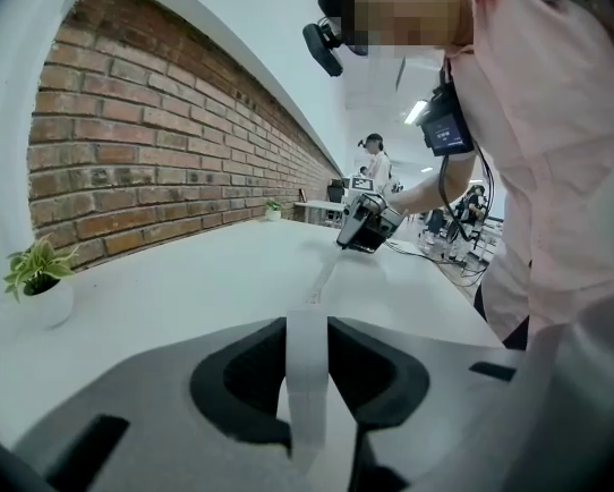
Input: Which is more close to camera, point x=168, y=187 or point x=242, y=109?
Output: point x=168, y=187
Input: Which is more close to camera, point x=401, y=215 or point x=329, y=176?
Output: point x=401, y=215
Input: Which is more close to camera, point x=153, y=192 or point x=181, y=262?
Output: point x=181, y=262
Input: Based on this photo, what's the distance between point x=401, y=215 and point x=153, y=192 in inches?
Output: 27.5 inches
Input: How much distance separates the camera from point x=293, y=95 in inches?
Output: 31.5 inches
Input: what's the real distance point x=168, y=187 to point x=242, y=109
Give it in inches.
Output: 21.3 inches
